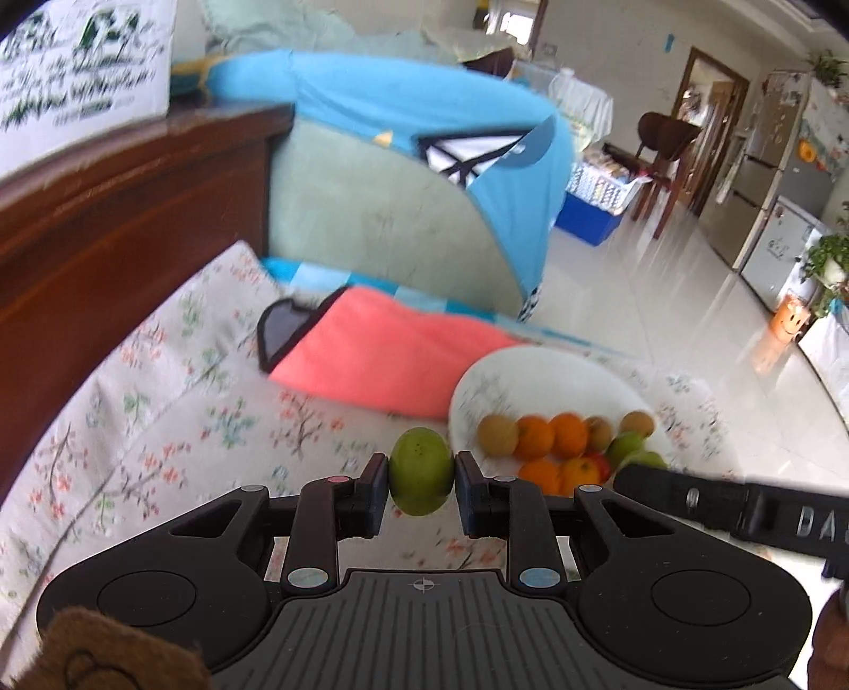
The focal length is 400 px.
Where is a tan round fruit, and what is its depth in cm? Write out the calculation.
Location: (496, 430)
Edges: (497, 414), (497, 457)
Size in the image = 457 − 414 = 43 px
Actual size ≈ 2.8 cm
Depth = focal length × actual size ÷ size in the image = 400 × 2.8 ÷ 43 = 26.0 cm
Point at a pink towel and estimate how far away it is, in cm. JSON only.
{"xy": [375, 353], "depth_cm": 29.8}
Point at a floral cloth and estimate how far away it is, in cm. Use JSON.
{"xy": [178, 420], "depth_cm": 24.2}
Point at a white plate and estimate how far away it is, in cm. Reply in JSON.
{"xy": [526, 379], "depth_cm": 32.4}
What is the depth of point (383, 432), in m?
0.275
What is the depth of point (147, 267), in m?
0.248
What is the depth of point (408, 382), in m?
0.291
